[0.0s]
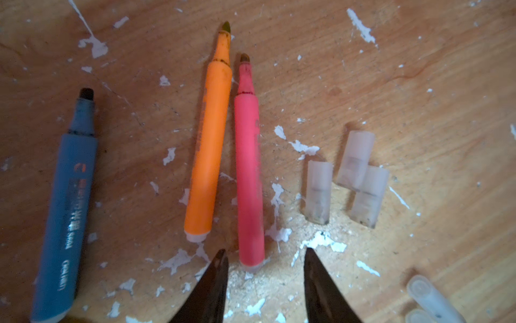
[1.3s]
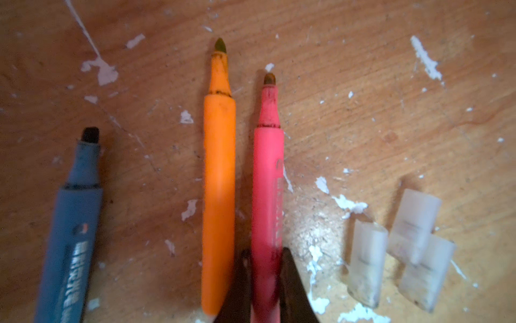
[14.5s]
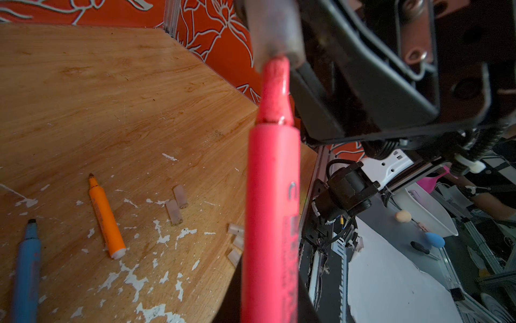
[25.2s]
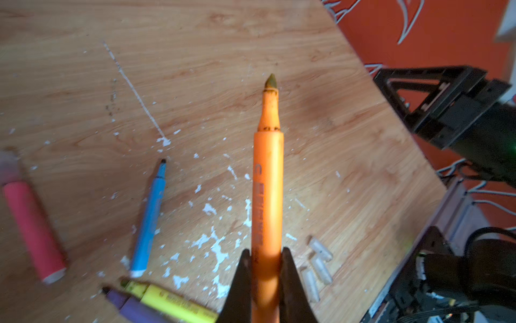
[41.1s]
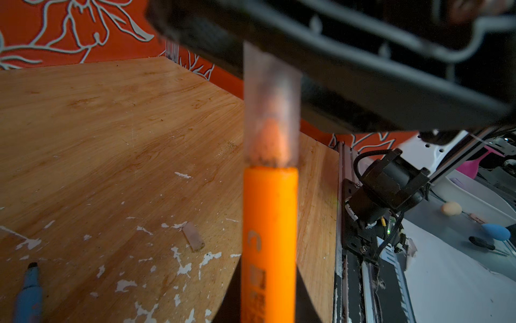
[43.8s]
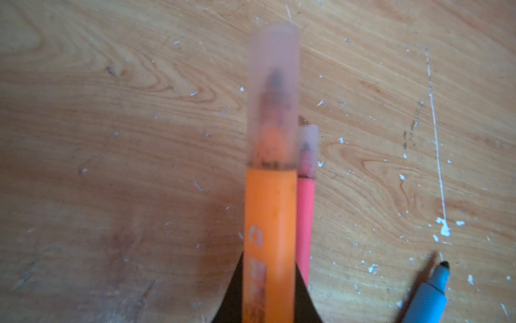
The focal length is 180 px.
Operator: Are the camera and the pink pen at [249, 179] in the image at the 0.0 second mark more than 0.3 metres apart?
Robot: Nope.
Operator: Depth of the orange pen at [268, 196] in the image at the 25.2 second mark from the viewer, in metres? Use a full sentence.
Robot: The camera sees the orange pen at [268, 196] in the image at the 25.2 second mark at a depth of 0.085 metres.
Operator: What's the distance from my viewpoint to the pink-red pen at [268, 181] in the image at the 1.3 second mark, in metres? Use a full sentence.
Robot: From the lens, the pink-red pen at [268, 181] in the image at the 1.3 second mark is about 0.083 metres away.
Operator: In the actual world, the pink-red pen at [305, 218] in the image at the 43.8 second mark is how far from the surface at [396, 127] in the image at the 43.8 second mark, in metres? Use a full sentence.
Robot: The distance separating the pink-red pen at [305, 218] in the image at the 43.8 second mark and the surface at [396, 127] in the image at the 43.8 second mark is roughly 0.124 metres.
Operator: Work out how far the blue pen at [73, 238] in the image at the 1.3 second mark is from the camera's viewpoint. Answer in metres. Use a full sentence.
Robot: Seen from the camera, the blue pen at [73, 238] in the image at the 1.3 second mark lies at a depth of 0.080 metres.
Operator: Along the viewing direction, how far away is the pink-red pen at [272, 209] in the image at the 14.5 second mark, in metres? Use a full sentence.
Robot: The camera is separated from the pink-red pen at [272, 209] in the image at the 14.5 second mark by 0.046 metres.
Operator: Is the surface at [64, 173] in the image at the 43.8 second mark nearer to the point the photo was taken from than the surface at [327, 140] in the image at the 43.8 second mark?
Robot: Yep.
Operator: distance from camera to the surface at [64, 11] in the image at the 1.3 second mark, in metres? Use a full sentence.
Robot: From the look of it, the surface at [64, 11] in the image at the 1.3 second mark is 0.088 metres from the camera.
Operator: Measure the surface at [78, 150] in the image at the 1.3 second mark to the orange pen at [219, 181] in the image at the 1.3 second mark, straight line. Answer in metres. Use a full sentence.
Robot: The surface at [78, 150] in the image at the 1.3 second mark and the orange pen at [219, 181] in the image at the 1.3 second mark sit about 0.064 metres from each other.
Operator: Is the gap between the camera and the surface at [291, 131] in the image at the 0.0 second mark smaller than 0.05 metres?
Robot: Nope.
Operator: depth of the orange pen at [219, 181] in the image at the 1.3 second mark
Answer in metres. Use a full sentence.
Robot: The orange pen at [219, 181] in the image at the 1.3 second mark sits 0.084 metres from the camera.
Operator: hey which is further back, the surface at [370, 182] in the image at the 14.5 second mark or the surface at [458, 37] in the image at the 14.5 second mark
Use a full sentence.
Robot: Between the surface at [370, 182] in the image at the 14.5 second mark and the surface at [458, 37] in the image at the 14.5 second mark, the one lying at greater depth is the surface at [370, 182] in the image at the 14.5 second mark.
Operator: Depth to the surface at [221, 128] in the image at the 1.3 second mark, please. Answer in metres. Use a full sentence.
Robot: From where the picture was taken, the surface at [221, 128] in the image at the 1.3 second mark is about 0.083 metres away.
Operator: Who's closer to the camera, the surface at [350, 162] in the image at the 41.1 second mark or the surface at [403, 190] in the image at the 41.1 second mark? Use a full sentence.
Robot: Of the two, the surface at [350, 162] in the image at the 41.1 second mark and the surface at [403, 190] in the image at the 41.1 second mark, the one nearest the camera is the surface at [403, 190] in the image at the 41.1 second mark.
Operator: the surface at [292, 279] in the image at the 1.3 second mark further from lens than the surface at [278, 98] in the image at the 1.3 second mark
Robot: Nope.
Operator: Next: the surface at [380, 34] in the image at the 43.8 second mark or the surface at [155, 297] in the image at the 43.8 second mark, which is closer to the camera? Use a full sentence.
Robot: Between the surface at [380, 34] in the image at the 43.8 second mark and the surface at [155, 297] in the image at the 43.8 second mark, the one closer to the camera is the surface at [155, 297] in the image at the 43.8 second mark.
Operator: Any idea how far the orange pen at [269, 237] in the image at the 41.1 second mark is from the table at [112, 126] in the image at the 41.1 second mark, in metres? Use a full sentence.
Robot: The estimated distance from the table at [112, 126] in the image at the 41.1 second mark to the orange pen at [269, 237] in the image at the 41.1 second mark is 0.423 metres.
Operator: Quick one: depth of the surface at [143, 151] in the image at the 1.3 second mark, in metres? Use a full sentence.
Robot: The distance from the camera to the surface at [143, 151] in the image at the 1.3 second mark is 0.092 metres.
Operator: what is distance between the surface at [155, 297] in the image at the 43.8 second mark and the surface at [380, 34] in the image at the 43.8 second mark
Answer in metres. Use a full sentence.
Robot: The distance separating the surface at [155, 297] in the image at the 43.8 second mark and the surface at [380, 34] in the image at the 43.8 second mark is roughly 0.272 metres.
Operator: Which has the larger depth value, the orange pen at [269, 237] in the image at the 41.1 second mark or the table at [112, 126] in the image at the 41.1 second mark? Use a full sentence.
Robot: Comparing how far the orange pen at [269, 237] in the image at the 41.1 second mark and the table at [112, 126] in the image at the 41.1 second mark are from the camera, the farther is the table.
